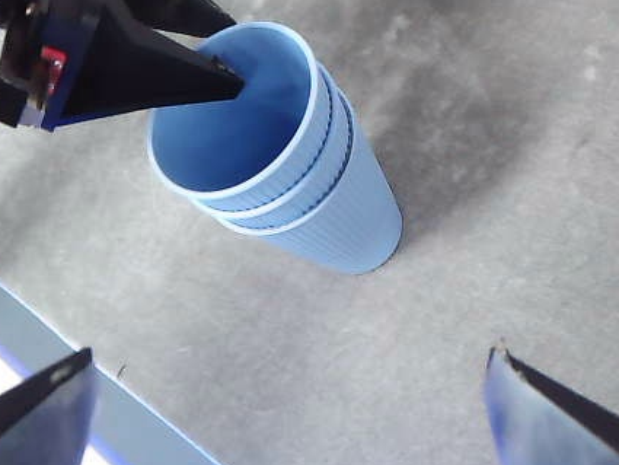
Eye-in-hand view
tool tip to the top cup at 233,153: 21 cm
